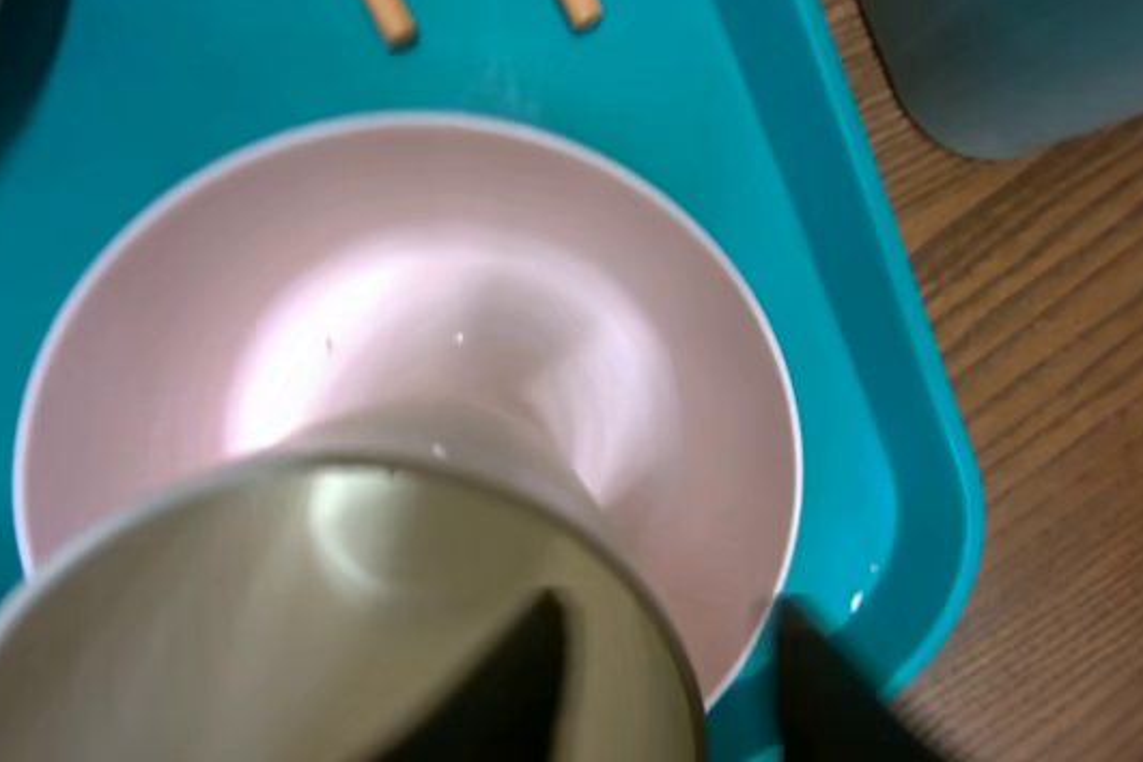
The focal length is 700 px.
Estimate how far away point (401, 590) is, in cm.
15.2
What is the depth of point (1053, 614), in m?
0.203
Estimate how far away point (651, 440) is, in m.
0.159
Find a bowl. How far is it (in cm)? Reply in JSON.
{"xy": [403, 257], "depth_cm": 14.2}
